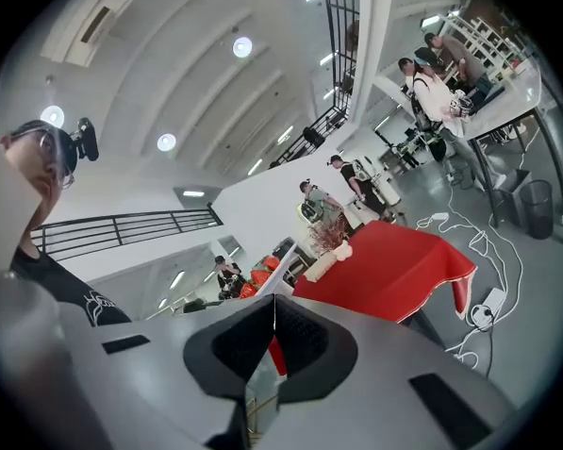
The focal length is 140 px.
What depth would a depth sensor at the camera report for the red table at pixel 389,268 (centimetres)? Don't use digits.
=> Thirty-six centimetres.
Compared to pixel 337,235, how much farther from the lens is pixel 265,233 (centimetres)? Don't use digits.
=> Three hundred twenty-two centimetres.
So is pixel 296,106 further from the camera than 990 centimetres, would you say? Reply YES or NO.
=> NO.
